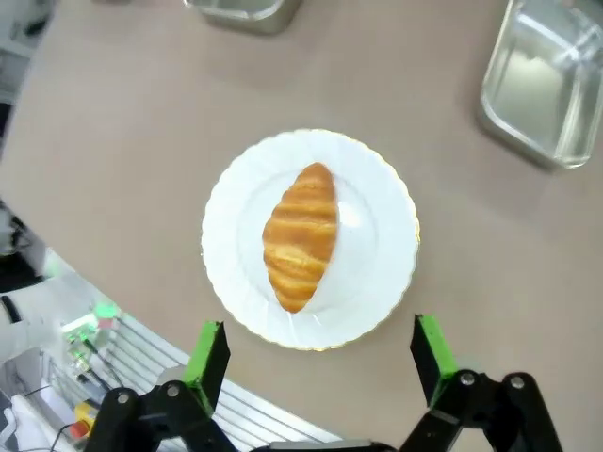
### Quick question, how long is the bread at column 301, row 236, in m? Digits only.
0.125

### How wide must the gripper open to fit around the bread at column 301, row 236, in m? Digits only.
0.067

### Find the depth of the bread at column 301, row 236. I need it in m. Digits only.
0.306

